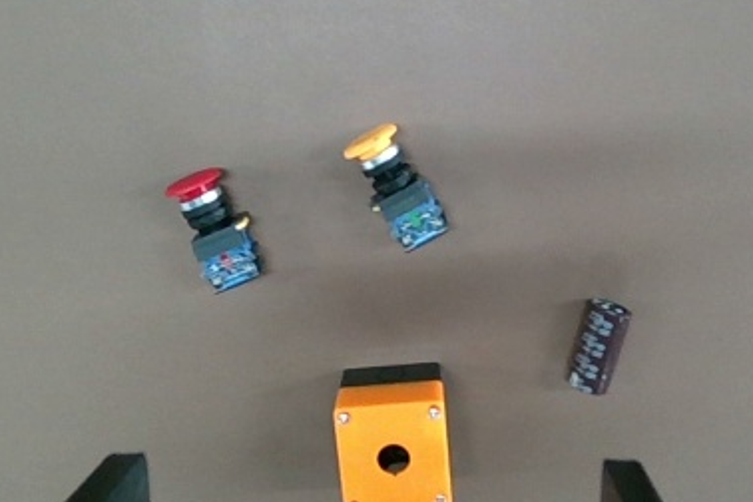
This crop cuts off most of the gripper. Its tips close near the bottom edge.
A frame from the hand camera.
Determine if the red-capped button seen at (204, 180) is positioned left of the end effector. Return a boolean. True
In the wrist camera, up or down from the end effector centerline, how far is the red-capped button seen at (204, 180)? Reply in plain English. From the hand camera's perspective, the red-capped button seen at (204, 180) is offset from the gripper centerline by 3.2 cm up.
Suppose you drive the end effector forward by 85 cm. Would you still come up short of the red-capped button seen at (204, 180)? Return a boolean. False
